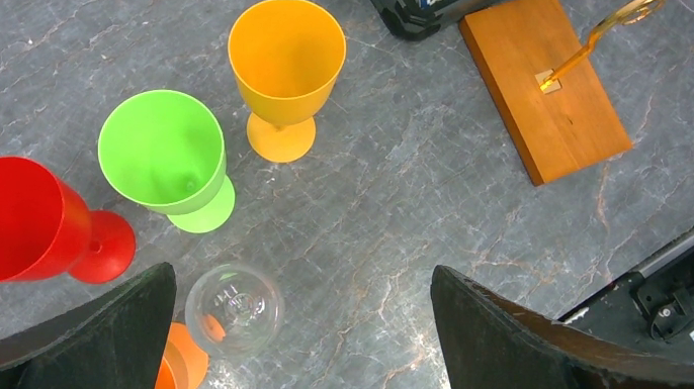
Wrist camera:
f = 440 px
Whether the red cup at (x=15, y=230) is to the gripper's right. No.
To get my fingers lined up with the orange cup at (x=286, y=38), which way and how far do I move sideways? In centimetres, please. Left by 1.6 cm.
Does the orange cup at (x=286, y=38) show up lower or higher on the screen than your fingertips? Higher.
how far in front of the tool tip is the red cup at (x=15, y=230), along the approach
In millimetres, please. Approx. 136 mm.
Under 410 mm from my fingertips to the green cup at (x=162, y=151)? Yes.
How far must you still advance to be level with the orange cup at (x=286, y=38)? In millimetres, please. Approx. 266 mm.
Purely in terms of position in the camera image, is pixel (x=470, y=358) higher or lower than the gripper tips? Lower.
